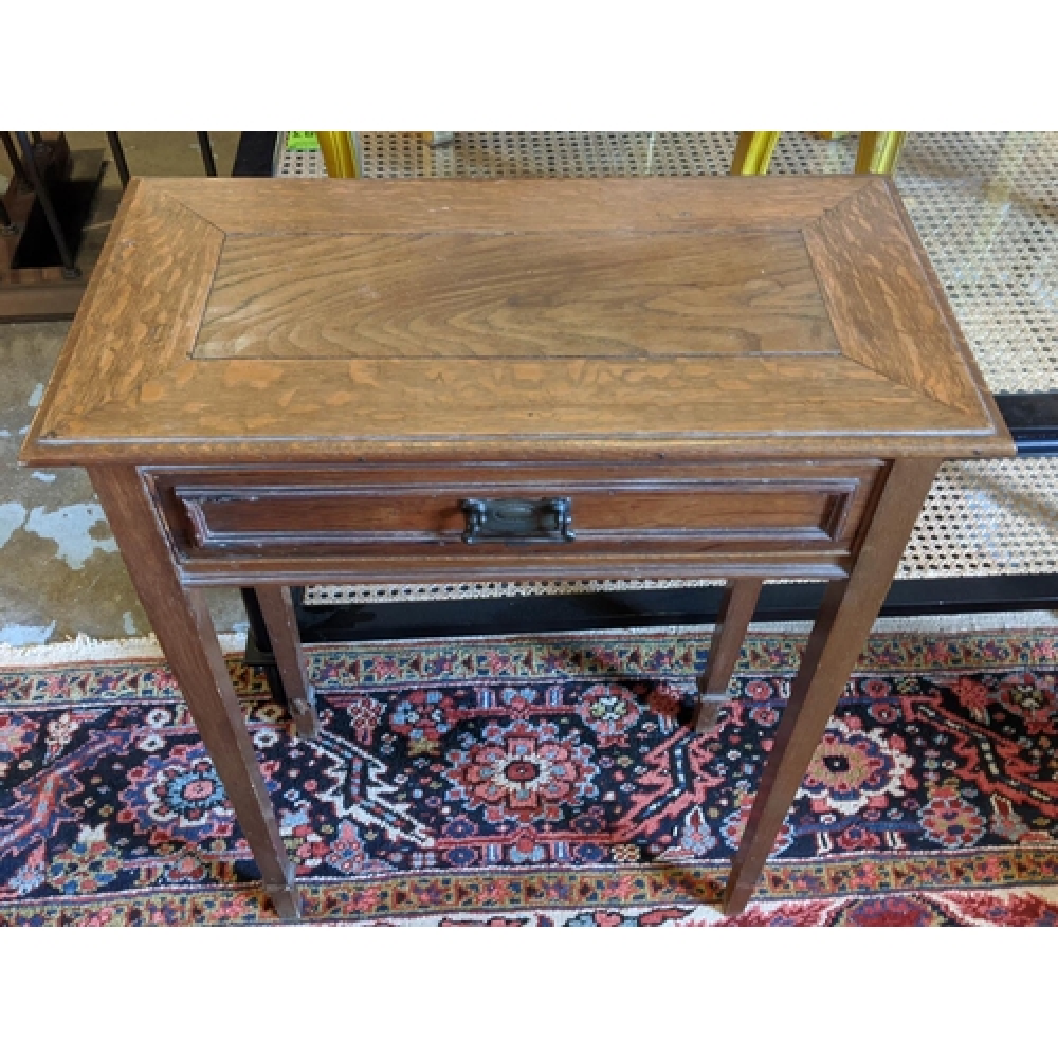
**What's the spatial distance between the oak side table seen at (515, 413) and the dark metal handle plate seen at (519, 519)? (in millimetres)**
92

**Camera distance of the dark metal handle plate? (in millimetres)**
1162

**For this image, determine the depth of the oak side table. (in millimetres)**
1111

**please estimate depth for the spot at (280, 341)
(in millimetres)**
1169

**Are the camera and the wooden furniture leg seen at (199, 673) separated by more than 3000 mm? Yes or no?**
no

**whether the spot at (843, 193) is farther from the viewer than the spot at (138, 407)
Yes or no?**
yes

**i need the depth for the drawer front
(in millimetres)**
1156

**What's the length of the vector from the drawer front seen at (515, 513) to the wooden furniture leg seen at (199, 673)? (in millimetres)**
333

